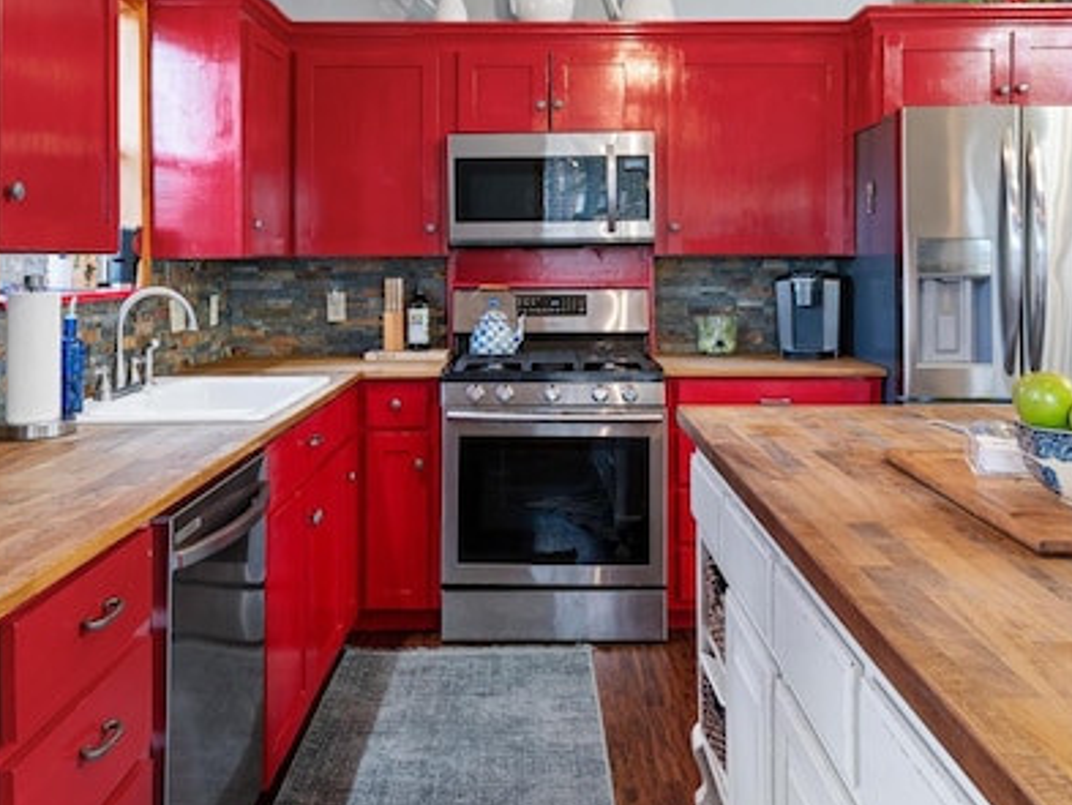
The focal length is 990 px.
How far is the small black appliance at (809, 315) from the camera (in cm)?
371.3
